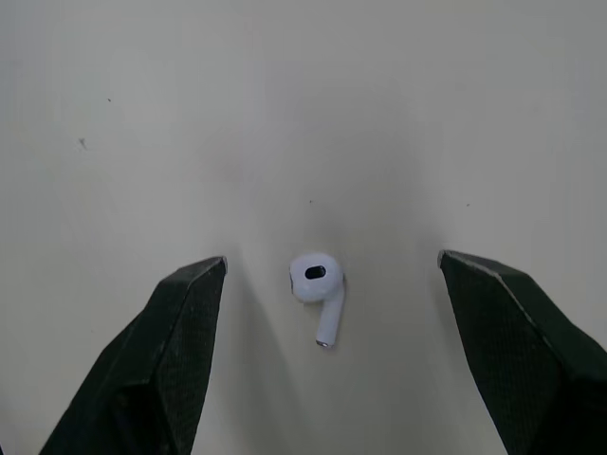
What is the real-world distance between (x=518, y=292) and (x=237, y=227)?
0.08m

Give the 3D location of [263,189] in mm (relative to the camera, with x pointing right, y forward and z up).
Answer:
(-13, 120, 13)

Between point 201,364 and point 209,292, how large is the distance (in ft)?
0.06

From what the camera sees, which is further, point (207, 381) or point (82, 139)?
point (82, 139)

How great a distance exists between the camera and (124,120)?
11.9 centimetres

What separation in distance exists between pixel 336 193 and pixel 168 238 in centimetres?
5.6

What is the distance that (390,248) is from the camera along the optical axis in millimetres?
123

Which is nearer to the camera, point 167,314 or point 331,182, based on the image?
point 167,314

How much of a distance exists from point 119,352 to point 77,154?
8.4 cm

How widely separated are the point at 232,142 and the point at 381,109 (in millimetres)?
51

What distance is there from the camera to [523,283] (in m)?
0.07

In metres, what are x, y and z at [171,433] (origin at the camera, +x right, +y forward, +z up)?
(-0.022, 0.062, -0.035)

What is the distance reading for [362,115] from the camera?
0.12m

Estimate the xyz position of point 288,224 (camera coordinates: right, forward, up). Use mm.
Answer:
(-5, 121, 2)

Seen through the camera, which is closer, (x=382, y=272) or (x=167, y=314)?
(x=167, y=314)

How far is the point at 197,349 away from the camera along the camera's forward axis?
0.08 meters

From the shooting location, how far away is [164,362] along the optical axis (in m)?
0.06

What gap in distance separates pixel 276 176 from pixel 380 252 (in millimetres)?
43

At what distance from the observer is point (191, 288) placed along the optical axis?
3.01 inches

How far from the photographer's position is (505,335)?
2.79 inches

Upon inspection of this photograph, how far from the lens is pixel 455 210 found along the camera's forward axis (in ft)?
0.41
